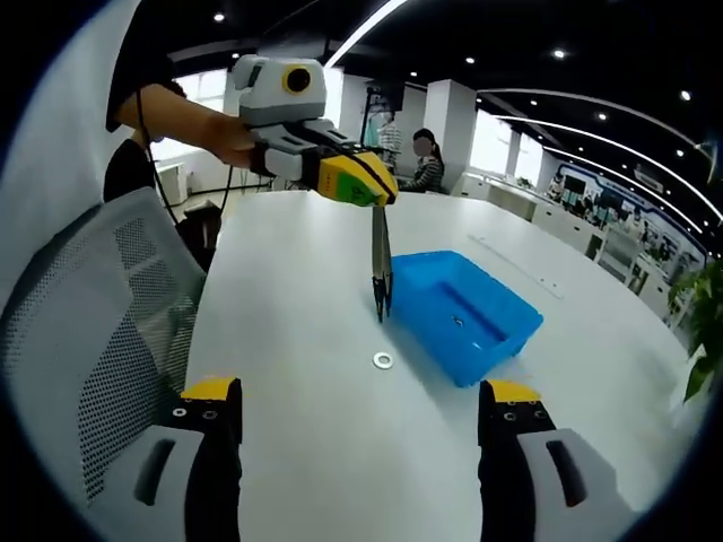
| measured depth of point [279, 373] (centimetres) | 18.6 |
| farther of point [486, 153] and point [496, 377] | point [486, 153] |
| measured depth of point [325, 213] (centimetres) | 57.1 |
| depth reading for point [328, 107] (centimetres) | 357.3 |
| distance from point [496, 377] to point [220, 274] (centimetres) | 36.9 |
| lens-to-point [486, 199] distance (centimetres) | 282.5 |
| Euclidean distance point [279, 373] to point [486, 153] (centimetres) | 604.0 |
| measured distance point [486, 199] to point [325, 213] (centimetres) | 300.6 |
